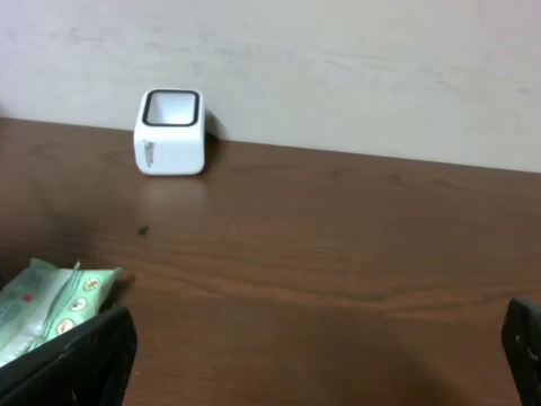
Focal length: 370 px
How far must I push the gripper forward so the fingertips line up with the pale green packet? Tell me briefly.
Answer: Looks like 14.2 centimetres.
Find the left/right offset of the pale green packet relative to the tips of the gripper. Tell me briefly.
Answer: About 19.5 centimetres to the left, I think.
